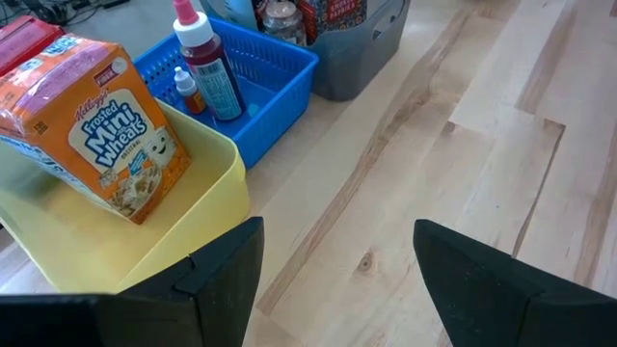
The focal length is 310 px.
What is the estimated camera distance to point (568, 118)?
0.27 metres

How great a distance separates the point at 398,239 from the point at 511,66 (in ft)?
0.74

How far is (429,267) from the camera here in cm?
9.5

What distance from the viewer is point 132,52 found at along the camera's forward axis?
1.86m

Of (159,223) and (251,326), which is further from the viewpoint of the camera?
(159,223)

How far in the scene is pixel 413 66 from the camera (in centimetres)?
32.7

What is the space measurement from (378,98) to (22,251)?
338mm

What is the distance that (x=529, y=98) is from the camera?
28.7 cm

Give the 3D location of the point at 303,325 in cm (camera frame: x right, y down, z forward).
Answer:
(-0.5, 9.8, 20.4)

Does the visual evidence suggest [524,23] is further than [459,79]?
Yes

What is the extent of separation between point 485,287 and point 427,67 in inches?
11.83

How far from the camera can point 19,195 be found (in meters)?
0.28

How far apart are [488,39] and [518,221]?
0.22 metres

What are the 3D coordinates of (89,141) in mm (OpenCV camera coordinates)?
(-136, -21, 190)

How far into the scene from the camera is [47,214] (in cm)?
26.9

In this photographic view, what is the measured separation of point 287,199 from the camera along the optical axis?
0.26 metres

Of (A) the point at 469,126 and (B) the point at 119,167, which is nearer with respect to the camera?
(B) the point at 119,167

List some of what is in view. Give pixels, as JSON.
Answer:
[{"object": "yellow tray", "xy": [208, 183]}]
